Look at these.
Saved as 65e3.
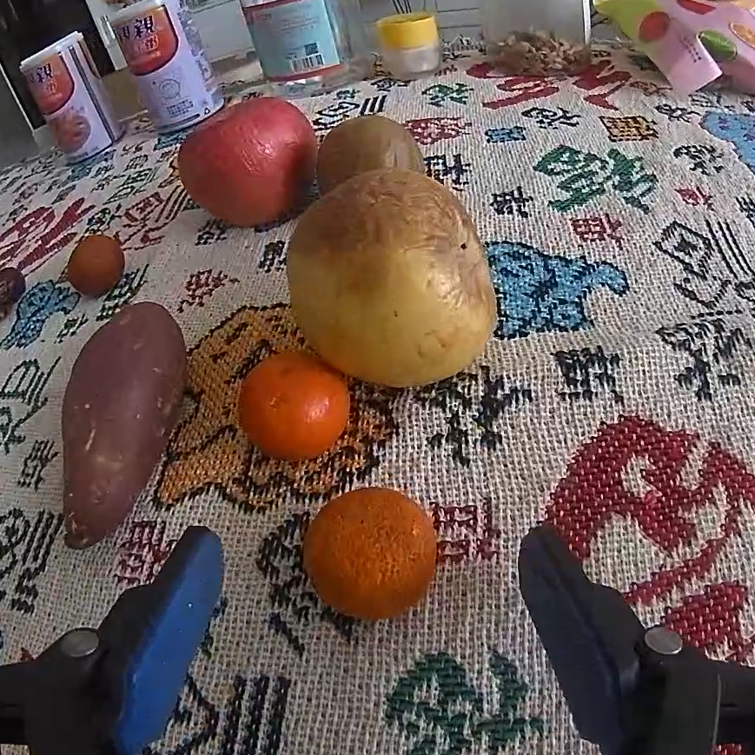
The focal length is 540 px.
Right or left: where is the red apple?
left
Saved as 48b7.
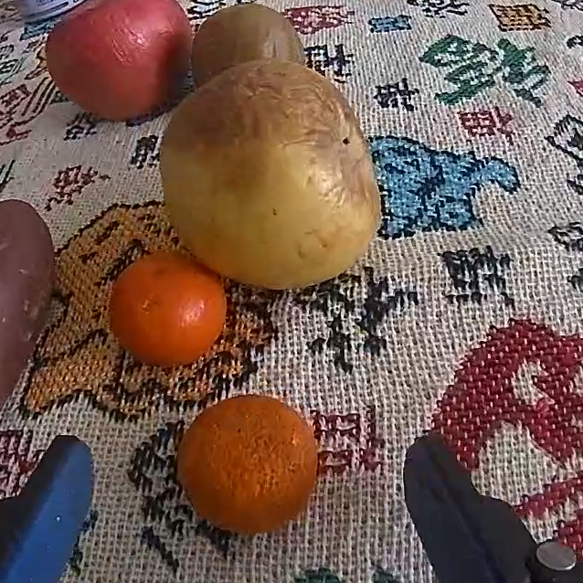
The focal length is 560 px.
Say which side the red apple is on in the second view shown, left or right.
left
